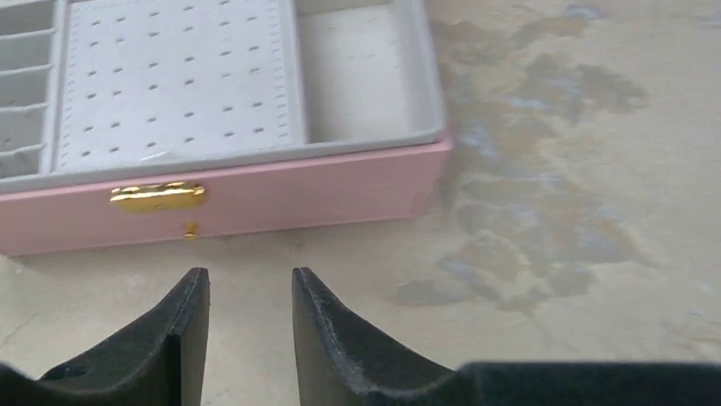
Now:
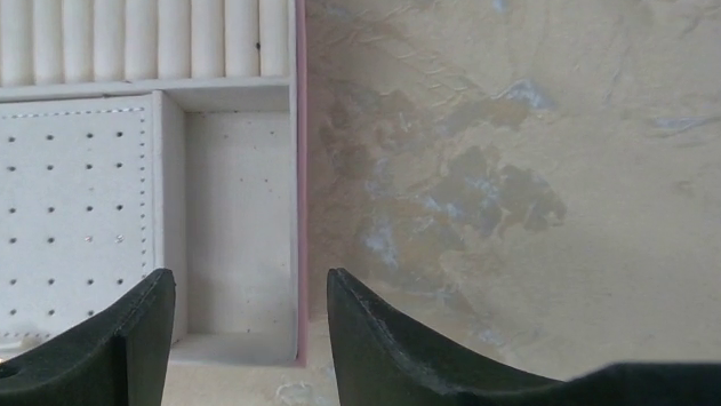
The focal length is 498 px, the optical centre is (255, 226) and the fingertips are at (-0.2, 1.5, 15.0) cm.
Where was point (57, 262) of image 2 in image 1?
[195, 100]
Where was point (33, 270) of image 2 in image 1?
[172, 108]
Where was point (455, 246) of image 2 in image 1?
[548, 134]
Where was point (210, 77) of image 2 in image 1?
out of view
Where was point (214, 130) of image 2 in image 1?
[321, 25]
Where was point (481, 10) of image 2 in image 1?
out of view
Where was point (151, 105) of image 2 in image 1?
out of view
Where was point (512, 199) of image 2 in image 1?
[592, 90]
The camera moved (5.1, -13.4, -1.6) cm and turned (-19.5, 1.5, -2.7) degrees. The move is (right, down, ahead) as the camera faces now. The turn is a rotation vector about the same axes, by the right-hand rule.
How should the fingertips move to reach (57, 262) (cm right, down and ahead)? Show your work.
Same point in image 1: (195, 100)
Lens distortion: small
With the camera's turn undone = (195, 100) rotated by (19.5, -1.5, 2.7) degrees = (182, -111)
Shift in y = -111 − 262 = -373 px
Pixels from centre = -111 − 226 = -337 px
Depth = (focal length × move down − pixels from centre × move ahead) / shift = (498 × (-13.4) − (-337) × (-1.6)) / (-373) = (-6673.2 − 539.2) / (-373) = -7212.4 / (-373) = 19.3 cm
Right of the camera = (x − centre x) × depth / focal length = (57 − 255) × 19.3 / 498 = -7.7 cm
Down from the camera = (y − centre y) × depth / focal length = (262 − 226) × 19.3 / 498 = 1.4 cm
Offset = (right, down, depth) − fingertips = (-7.7, 1.4, 19.3) − (-0.2, 1.5, 15.0) = (-7.5, -0.1, 4.3) cm
Between the fingers? no
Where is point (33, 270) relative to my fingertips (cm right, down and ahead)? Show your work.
Same point in image 1: (172, 108)
Lens distortion: small
With the camera's turn undone = (172, 108) rotated by (19.5, -1.5, 2.7) degrees = (155, -102)
Shift in y = -102 − 270 = -372 px
Pixels from centre = -102 − 226 = -328 px
Depth = (focal length × move down − pixels from centre × move ahead) / shift = (498 × (-13.4) − (-328) × (-1.6)) / (-372) = (-6673.2 − 524.8) / (-372) = -7198 / (-372) = 19.3 cm
Right of the camera = (x − centre x) × depth / focal length = (33 − 255) × 19.3 / 498 = -8.6 cm
Down from the camera = (y − centre y) × depth / focal length = (270 − 226) × 19.3 / 498 = 1.7 cm
Offset = (right, down, depth) − fingertips = (-8.6, 1.7, 19.3) − (-0.2, 1.5, 15.0) = (-8.4, 0.2, 4.3) cm
Between the fingers? no
